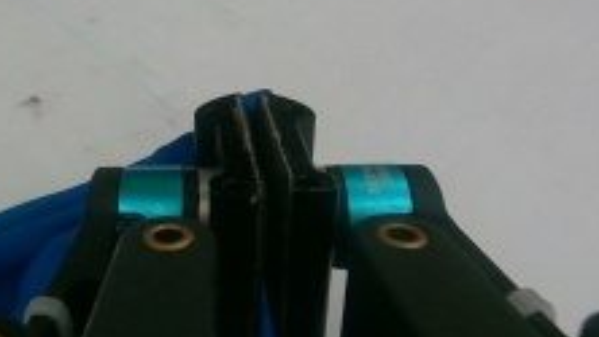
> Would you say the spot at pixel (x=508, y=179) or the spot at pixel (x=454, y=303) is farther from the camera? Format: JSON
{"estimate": "spot at pixel (x=508, y=179)"}
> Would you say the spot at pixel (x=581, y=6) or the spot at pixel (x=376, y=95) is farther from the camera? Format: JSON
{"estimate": "spot at pixel (x=581, y=6)"}
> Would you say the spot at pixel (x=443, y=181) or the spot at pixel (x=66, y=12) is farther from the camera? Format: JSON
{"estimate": "spot at pixel (x=66, y=12)"}
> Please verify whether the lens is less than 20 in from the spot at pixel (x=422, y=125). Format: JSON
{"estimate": true}
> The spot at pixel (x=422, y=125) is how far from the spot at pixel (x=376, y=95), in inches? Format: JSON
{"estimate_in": 0.9}
